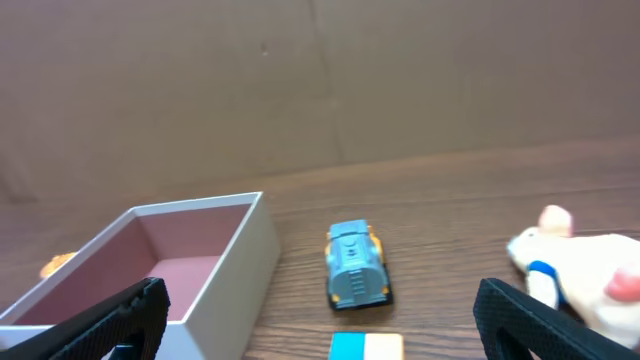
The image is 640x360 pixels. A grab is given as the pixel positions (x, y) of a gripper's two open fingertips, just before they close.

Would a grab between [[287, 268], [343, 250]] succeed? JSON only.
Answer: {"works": false, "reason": "finger_hits_object"}

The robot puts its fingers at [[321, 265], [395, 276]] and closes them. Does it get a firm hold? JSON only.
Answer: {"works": true}

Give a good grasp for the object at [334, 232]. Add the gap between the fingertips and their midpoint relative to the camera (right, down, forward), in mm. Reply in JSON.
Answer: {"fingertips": [[319, 270], [389, 258]], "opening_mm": 71, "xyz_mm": [37, 85, 322]}

